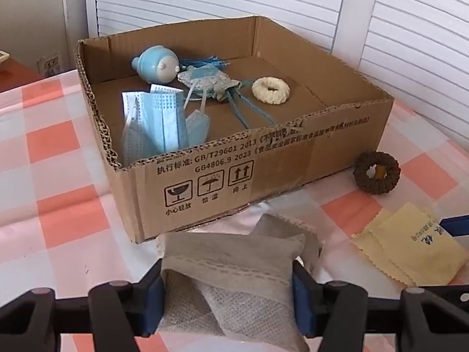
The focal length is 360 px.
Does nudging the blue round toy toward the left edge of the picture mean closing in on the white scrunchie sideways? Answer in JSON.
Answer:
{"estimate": "no"}
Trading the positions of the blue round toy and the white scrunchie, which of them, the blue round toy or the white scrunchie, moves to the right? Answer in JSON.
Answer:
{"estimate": "the blue round toy"}
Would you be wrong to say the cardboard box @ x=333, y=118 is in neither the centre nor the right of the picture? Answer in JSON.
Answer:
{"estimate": "yes"}
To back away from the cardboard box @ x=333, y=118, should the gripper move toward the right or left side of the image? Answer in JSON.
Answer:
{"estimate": "left"}
